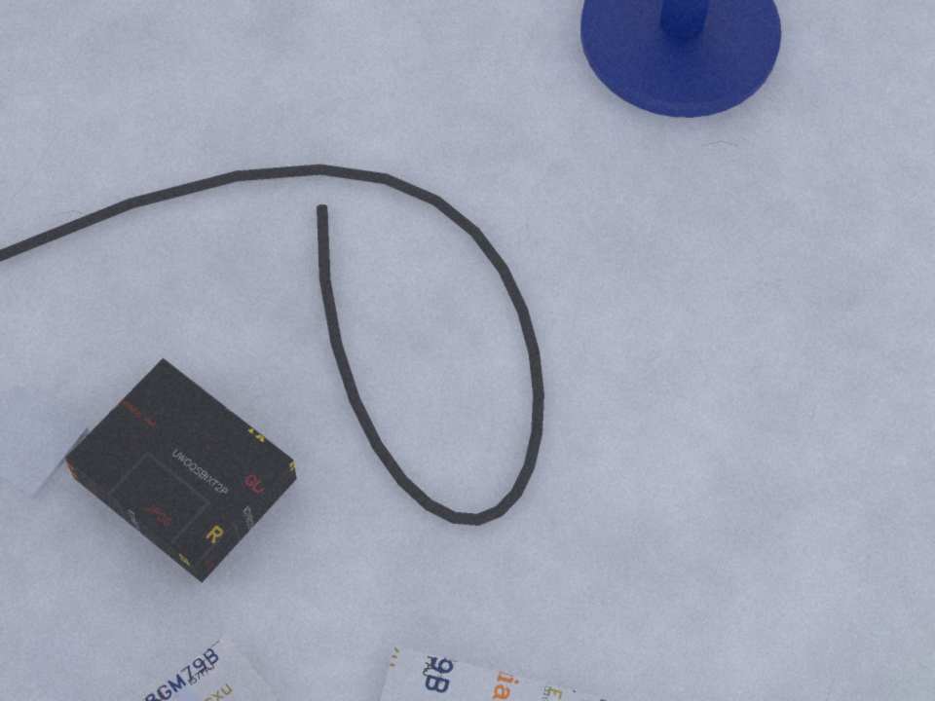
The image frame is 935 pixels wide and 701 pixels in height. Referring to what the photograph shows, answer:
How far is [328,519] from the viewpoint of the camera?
95.2 cm

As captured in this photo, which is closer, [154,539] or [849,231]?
[154,539]

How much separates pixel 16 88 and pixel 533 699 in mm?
481

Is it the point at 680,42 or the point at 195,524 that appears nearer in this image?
the point at 195,524

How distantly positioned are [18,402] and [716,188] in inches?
16.42

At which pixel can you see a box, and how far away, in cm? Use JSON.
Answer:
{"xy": [181, 469], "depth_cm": 93.1}

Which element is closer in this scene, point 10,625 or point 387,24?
point 10,625

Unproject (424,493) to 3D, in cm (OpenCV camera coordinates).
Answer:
(-2.3, 7.7, 95.4)

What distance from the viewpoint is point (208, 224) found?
1.028 m

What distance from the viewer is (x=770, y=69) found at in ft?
3.508

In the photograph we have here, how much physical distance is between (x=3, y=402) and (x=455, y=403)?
24.7 centimetres

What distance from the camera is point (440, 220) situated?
1032 mm

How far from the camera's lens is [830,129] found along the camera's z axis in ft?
3.490

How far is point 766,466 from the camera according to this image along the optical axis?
0.970 m

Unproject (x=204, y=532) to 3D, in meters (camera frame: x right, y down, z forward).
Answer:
(-0.136, 0.094, 0.916)

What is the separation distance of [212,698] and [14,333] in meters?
0.251

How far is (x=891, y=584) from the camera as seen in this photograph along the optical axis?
943 mm

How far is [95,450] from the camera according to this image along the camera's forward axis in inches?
36.79
